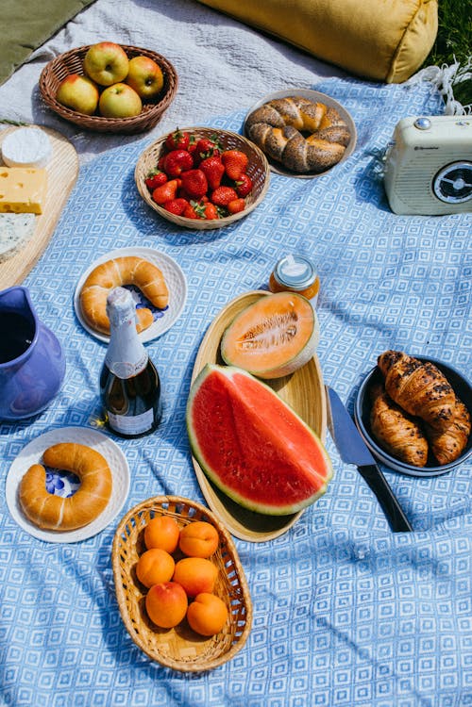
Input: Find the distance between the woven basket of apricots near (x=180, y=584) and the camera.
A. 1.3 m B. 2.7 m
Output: A.
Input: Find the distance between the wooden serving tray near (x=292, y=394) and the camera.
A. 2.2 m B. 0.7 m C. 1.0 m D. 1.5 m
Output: D.
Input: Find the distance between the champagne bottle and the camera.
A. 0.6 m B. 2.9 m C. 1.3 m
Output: C.
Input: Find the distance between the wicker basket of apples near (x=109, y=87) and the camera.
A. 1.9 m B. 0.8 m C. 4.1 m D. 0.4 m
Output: A.
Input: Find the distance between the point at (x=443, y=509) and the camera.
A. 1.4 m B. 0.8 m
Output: A.
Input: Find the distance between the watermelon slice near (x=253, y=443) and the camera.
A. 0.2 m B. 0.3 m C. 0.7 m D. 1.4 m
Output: D.
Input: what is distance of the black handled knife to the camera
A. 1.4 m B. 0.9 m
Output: A.
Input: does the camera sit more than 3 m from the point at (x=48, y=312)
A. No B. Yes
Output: A.
